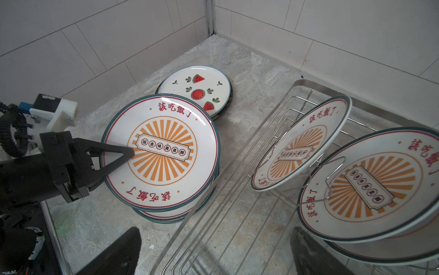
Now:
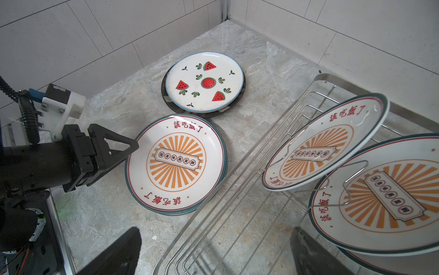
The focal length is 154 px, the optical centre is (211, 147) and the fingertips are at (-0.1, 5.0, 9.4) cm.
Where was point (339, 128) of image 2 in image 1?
[317, 128]
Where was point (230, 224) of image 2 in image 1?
[225, 228]
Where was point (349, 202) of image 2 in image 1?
[332, 197]
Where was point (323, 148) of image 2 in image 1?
[303, 148]
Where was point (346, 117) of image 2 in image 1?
[322, 118]
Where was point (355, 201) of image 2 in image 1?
[337, 195]
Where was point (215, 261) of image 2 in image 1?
[211, 265]
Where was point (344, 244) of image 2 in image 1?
[328, 236]
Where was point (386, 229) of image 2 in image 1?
[362, 218]
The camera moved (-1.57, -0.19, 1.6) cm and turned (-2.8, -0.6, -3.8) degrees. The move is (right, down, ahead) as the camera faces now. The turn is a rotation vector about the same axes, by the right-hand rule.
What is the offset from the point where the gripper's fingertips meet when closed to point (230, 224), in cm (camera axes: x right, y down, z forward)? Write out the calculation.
Same point in image 1: (225, 228)
Lens distortion: small
Corrected for the turn = (225, 228) rotated by (2.8, 0.6, 3.8) degrees = (221, 219)
Disparity in x = 221 - 230 = -9 px, too small to triangulate
Depth by eye ≈ 27.9 cm
Right of the camera ≈ 3.5 cm
Down from the camera ≈ 13.0 cm
From the fingertips = (right, down, depth) - fingertips = (3.5, 13.0, 27.9) - (-0.1, 5.0, 9.4) = (3.6, 8.0, 18.5) cm
Would closing now pinch that exact spot? no
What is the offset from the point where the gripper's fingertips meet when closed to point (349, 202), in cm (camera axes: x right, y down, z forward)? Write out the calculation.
Same point in image 1: (332, 197)
Lens distortion: small
Corrected for the turn = (332, 197) rotated by (2.8, 0.6, 3.8) degrees = (329, 197)
Disparity in x = 329 - 349 = -20 px
Pixels from centre = 329 - 211 = 118 px
Depth = (focal length · move right - pixels from centre · move ahead) / disparity = (154 · (-1.57) - 118 · 1.6) / (-20) = (-241.78 - 188.8) / (-20) = -430.58 / (-20) = 21.5 cm
Right of the camera ≈ 19.4 cm
Down from the camera ≈ 7.1 cm
From the fingertips = (right, down, depth) - fingertips = (19.4, 7.1, 21.5) - (-0.1, 5.0, 9.4) = (19.5, 2.1, 12.1) cm
Would closing now pinch that exact spot? no
